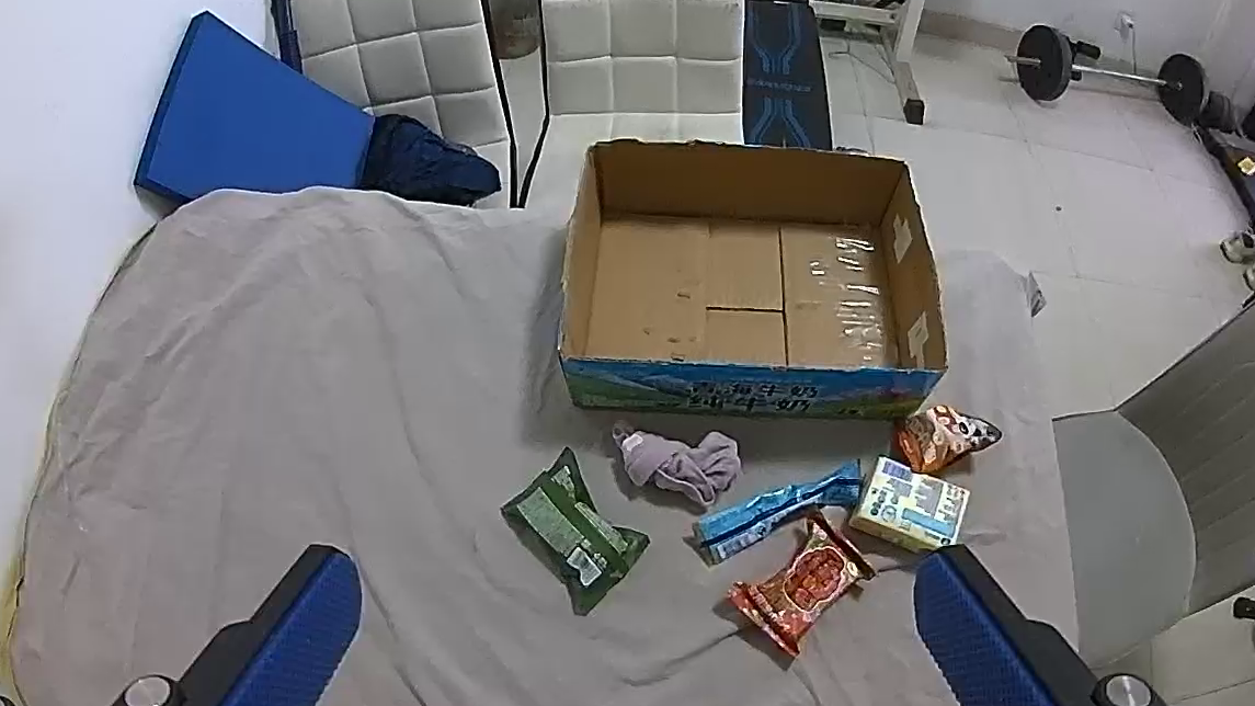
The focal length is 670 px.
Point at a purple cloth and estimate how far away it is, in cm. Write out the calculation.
Position in the image: (676, 463)
Edges: (621, 468), (740, 471)
Size in pixels = √((740 - 621)² + (471 - 468)²) = 119 px
Physical size ≈ 9.2 cm
Depth = focal length · physical size / size in pixels = 670 · 9.2 / 119 = 51.8 cm
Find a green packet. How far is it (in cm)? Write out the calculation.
Position in the image: (574, 528)
Edges: (531, 483), (618, 583)
Size in pixels = √((618 - 531)² + (583 - 483)²) = 133 px
Physical size ≈ 10.2 cm
Depth = focal length · physical size / size in pixels = 670 · 10.2 / 133 = 51.4 cm
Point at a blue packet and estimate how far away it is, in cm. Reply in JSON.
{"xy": [775, 512], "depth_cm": 49.8}
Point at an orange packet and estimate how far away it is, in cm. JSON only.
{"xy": [945, 435], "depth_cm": 50.6}
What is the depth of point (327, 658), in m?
0.09
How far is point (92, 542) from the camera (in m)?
0.46
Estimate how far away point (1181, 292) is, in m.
1.53
